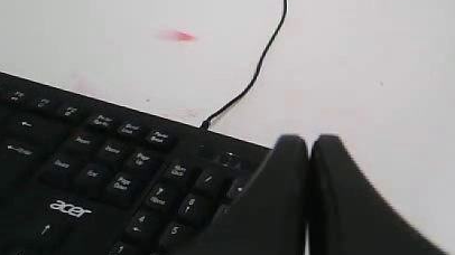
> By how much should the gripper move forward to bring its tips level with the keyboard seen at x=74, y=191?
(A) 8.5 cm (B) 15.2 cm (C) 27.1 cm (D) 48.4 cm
B
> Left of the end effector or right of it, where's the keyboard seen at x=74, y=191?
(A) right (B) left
B
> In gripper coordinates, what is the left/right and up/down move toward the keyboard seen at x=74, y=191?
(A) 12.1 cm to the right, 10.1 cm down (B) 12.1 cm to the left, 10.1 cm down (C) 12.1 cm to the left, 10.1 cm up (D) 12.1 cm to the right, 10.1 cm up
B
